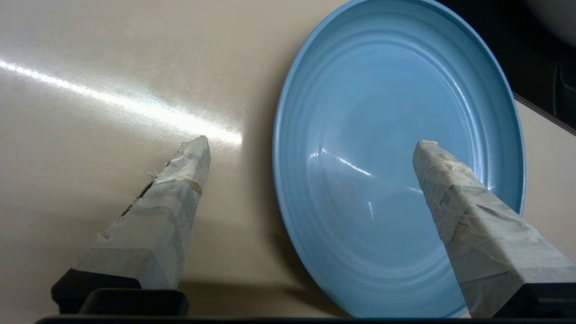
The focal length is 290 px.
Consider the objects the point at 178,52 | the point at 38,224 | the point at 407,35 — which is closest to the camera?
the point at 38,224

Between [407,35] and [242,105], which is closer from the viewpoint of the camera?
[242,105]

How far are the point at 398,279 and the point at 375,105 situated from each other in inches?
4.22

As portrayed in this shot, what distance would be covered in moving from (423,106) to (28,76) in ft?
0.691

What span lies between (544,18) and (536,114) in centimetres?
8.2

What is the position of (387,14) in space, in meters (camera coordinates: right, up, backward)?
(0.056, 0.088, -0.168)

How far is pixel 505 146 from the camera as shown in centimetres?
20.8

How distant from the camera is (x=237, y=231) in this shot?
14.8 cm

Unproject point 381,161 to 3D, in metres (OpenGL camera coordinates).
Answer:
(0.057, 0.003, -0.181)

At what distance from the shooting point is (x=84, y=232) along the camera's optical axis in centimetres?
12.1

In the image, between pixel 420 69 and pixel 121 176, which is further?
pixel 420 69

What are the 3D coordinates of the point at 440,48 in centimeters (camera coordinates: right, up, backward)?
(10.0, 7.8, -19.2)

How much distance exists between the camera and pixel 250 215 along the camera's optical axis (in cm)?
15.1

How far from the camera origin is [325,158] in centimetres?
16.3

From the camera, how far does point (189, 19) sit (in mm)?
141

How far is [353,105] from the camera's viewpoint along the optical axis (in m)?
0.172

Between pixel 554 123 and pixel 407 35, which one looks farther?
pixel 554 123

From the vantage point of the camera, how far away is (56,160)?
118 mm

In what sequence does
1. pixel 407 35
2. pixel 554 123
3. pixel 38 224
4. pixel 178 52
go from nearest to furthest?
pixel 38 224, pixel 178 52, pixel 407 35, pixel 554 123

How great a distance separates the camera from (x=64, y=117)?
0.120 meters

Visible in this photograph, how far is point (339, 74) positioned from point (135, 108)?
107mm

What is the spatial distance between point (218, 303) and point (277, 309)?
32 mm

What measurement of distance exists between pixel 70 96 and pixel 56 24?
2.9 cm
